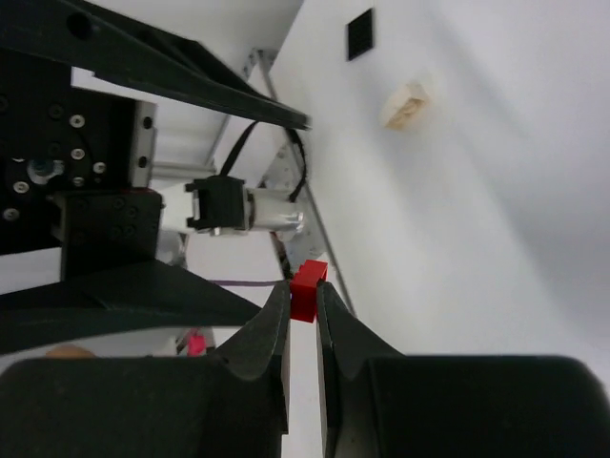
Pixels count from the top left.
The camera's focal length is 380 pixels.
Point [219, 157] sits 85 cm from the camera.
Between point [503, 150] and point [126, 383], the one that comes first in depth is point [126, 383].
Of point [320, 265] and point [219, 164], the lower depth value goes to point [320, 265].
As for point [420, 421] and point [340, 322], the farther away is point [340, 322].
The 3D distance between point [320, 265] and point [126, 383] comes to 13 cm.
